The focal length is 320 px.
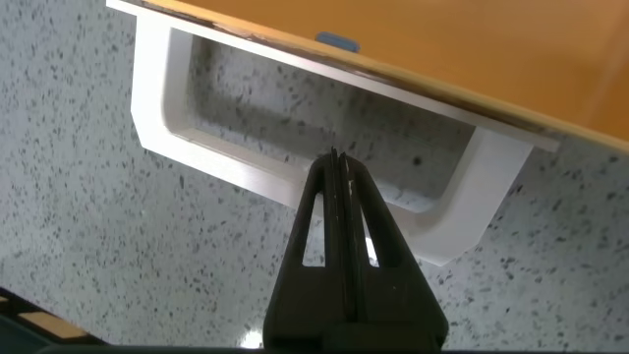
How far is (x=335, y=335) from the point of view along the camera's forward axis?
61mm

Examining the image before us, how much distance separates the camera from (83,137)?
0.639ft

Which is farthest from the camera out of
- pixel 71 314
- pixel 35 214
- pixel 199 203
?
pixel 71 314

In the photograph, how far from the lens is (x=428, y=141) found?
0.144 metres

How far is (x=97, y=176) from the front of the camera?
0.200 m

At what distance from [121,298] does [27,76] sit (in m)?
0.156

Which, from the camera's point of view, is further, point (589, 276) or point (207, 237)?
point (207, 237)

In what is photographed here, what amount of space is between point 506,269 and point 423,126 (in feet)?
0.262

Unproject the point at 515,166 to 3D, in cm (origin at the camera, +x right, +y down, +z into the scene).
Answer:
(7.8, -0.5, 12.1)

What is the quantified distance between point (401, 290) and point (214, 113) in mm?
133

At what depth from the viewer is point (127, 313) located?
0.229 metres

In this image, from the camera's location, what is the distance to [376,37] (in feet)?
0.416

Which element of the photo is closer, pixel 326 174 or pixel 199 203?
pixel 326 174

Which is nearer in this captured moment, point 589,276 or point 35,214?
point 589,276

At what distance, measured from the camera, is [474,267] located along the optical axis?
0.155 meters

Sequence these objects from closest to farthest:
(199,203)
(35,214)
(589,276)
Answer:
(589,276) < (199,203) < (35,214)

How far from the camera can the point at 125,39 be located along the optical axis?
0.169 metres

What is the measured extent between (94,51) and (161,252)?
0.123 meters

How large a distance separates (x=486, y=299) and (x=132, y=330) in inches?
9.34

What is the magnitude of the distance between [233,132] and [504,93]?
0.124m

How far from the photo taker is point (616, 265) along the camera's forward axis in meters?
0.138

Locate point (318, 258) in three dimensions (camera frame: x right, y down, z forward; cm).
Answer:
(0.4, 4.2, 17.5)

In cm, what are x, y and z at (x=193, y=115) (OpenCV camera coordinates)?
(-6.4, -3.5, 17.1)
